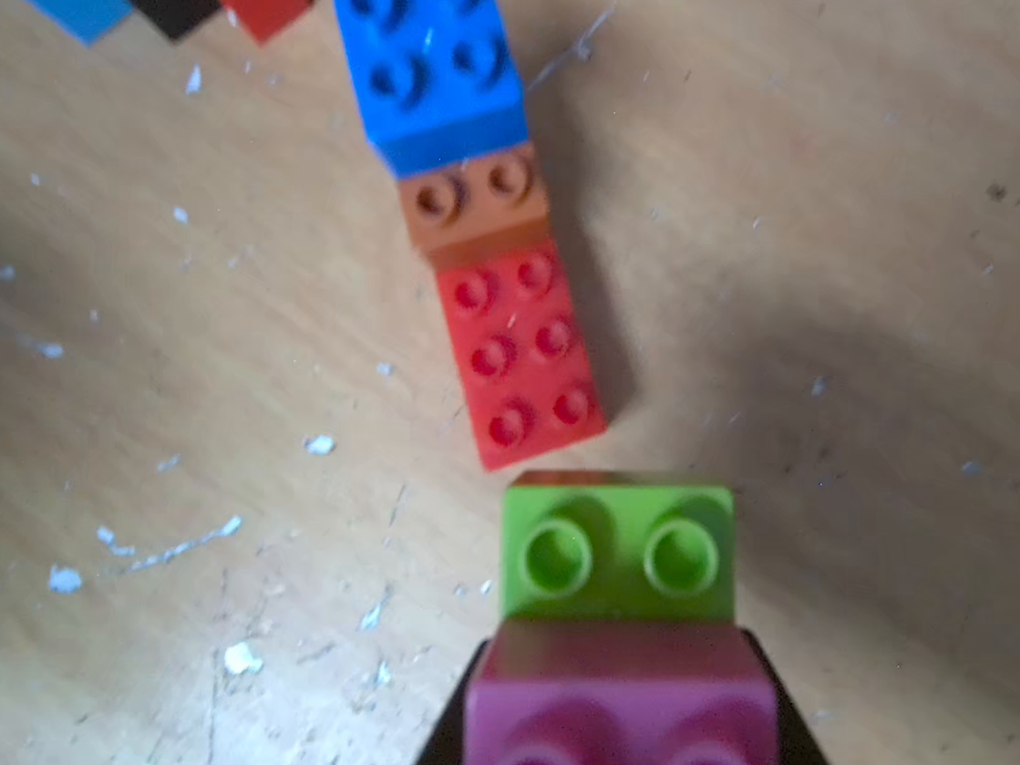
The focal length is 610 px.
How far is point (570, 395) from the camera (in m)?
0.151
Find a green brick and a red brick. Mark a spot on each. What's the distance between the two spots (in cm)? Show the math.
Green brick: pixel (616, 555), depth ~ 8.1 cm
Red brick: pixel (525, 356), depth ~ 15.4 cm
Gap in the image plane ~ 2.9 cm
Depth gap = 15.4 - 8.1 = 7.3 cm
Total distance = sqrt(gap in the image plane**2 + depth gap**2) = sqrt(2.9**2 + 7.3**2) = 7.9 cm
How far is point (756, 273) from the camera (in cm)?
18.1
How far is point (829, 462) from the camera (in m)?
0.173
